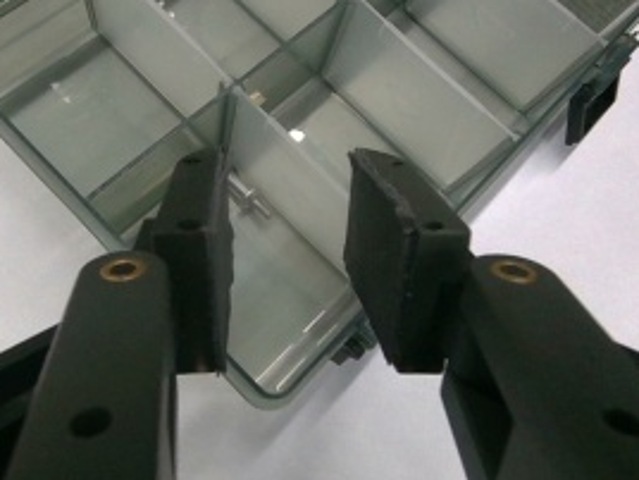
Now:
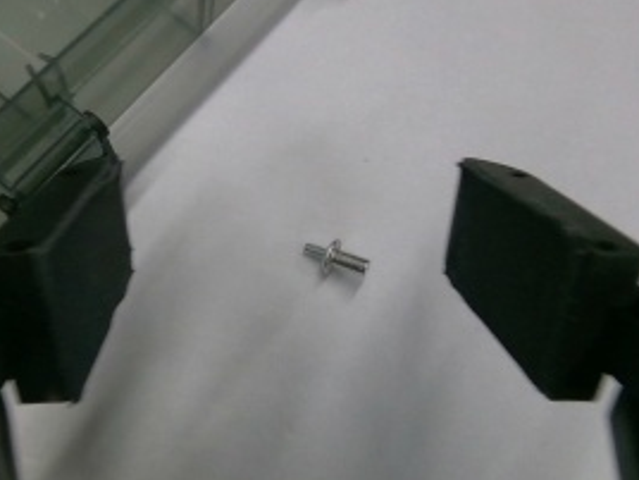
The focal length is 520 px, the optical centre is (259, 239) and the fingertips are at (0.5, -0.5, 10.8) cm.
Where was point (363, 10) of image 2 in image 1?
[569, 181]
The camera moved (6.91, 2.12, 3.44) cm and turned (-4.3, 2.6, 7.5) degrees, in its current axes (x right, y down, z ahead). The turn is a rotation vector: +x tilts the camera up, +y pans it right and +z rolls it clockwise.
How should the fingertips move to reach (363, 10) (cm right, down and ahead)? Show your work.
In image 1: (569, 181)
Lens distortion: small
Corrected for the turn = (569, 181) rotated by (4.3, -2.6, -7.5) degrees = (529, 105)
Disparity in x = 529 - 363 = 166 px
Pixels from centre = 529 - 259 = 270 px
Depth = (focal length × move right - pixels from centre × move ahead) / disparity = (520 × 6.91 - 270 × 3.44) / 166 = (3593.2 - 928.8) / 166 = 2664.4 / 166 = 16.1 cm
Right of the camera = (x - centre x) × depth / focal length = (363 - 259) × 16.1 / 520 = 3.2 cm
Down from the camera = (y - centre y) × depth / focal length = (10 - 239) × 16.1 / 520 = -7.1 cm
From the fingertips = (right, down, depth) - fingertips = (3.2, -7.1, 16.1) - (0.5, -0.5, 10.8) = (2.7, -6.6, 5.3) cm
Between the fingers? no
